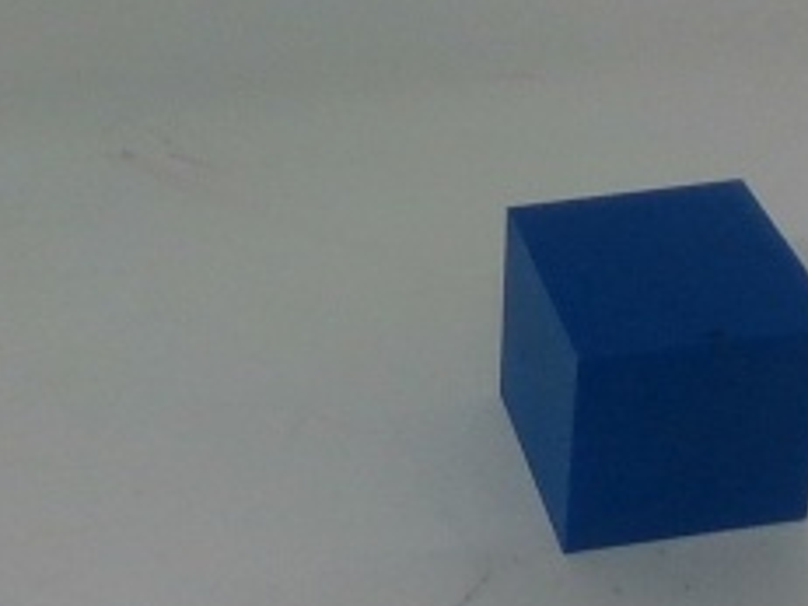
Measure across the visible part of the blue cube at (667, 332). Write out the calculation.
Real size ≈ 6.9 cm
Endpoints: (649, 192), (694, 532)
Size in the image = √((694 − 649)² + (532 − 192)²) = 343 px
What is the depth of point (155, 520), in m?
0.32
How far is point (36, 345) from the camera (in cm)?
37.1
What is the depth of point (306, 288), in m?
0.39
